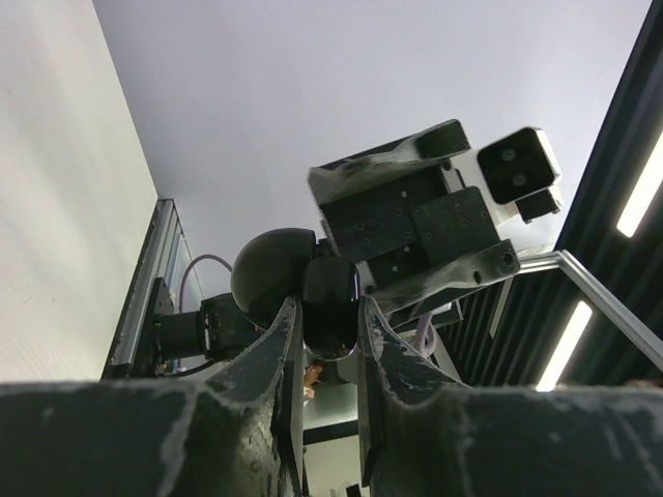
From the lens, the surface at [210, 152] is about 725 mm away.
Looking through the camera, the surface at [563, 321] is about 2641 mm away.
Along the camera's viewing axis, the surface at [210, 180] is 757 mm out.
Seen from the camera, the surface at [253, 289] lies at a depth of 146 mm.
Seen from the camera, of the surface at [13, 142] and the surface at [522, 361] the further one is the surface at [522, 361].
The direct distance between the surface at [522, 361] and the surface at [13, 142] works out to 3357 mm.
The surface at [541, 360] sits 2915 mm from the camera.
